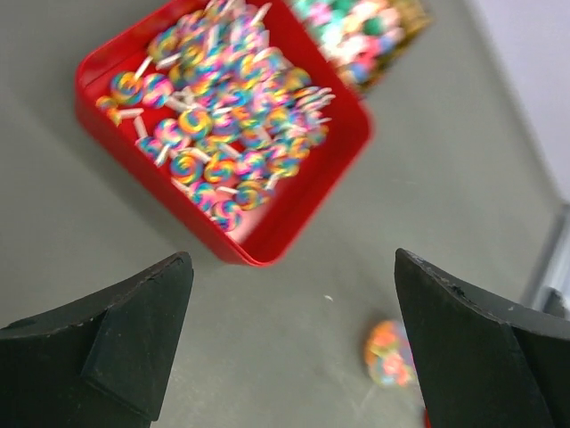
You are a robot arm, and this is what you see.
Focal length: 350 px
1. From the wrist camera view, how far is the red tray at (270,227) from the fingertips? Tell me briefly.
Measured at the fingertips, my distance to the red tray at (270,227) is 17.2 cm.
